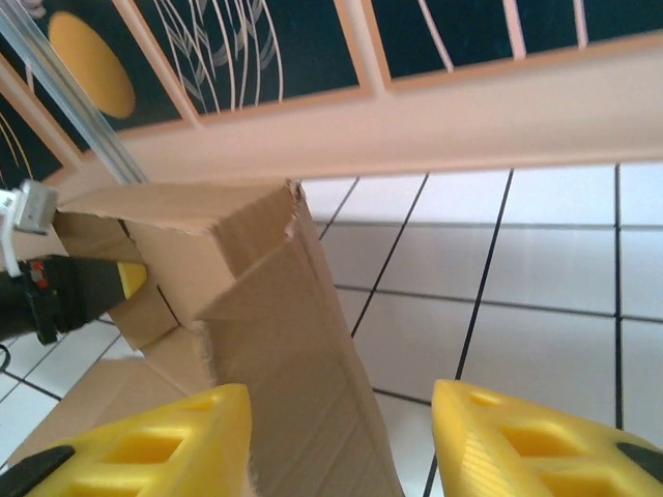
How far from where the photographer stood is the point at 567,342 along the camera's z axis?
0.296 metres

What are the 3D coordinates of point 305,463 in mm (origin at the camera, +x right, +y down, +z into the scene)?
(-10, 79, 154)

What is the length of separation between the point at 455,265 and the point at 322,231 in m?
0.179

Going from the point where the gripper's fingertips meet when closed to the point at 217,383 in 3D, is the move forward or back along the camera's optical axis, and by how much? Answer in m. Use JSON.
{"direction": "forward", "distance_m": 0.030}

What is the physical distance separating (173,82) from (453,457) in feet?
2.332

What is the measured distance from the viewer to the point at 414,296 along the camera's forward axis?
0.379 meters

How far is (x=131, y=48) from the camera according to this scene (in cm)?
64.3

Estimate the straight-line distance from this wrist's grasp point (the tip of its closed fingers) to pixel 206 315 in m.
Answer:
0.051

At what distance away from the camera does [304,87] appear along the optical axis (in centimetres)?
55.3

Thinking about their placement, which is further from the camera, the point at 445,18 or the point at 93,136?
the point at 93,136

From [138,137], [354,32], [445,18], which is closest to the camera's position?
[445,18]

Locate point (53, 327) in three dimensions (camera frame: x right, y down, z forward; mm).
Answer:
(-219, 59, 320)

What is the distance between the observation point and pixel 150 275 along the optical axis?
15.92 inches

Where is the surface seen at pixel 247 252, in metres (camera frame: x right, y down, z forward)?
(-0.034, 0.000, 0.167)

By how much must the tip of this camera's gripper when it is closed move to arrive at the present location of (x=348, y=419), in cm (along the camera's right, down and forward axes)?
(0.5, 3.7, 8.2)

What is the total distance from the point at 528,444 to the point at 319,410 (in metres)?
0.102

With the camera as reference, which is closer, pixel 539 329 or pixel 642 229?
pixel 539 329

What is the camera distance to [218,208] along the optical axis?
174 mm

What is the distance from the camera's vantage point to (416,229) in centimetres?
44.8

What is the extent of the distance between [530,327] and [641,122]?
26.0cm

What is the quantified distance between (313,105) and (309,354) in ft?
1.562

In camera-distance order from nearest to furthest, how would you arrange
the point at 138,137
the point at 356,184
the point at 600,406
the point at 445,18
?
1. the point at 600,406
2. the point at 445,18
3. the point at 356,184
4. the point at 138,137

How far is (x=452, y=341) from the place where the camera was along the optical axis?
330 mm

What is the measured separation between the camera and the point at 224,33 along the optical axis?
0.550m

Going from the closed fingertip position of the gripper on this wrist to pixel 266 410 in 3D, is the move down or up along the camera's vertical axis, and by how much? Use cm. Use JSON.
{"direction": "down", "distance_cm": 1.9}

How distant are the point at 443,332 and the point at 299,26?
1.311 ft
